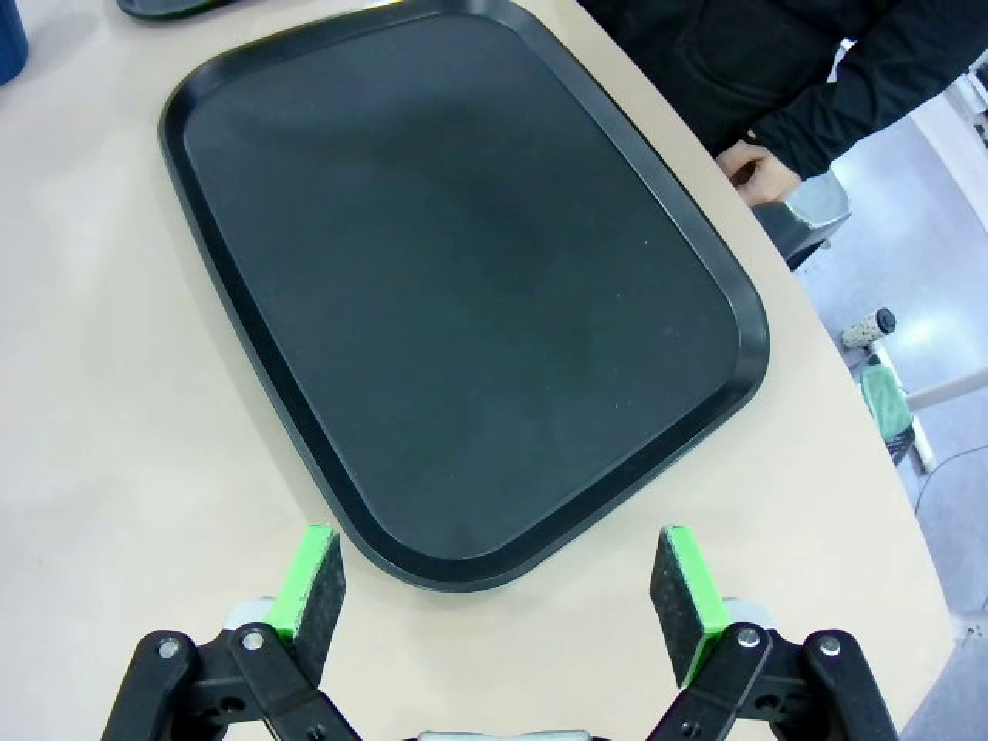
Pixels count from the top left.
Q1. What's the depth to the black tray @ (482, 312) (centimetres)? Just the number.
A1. 28

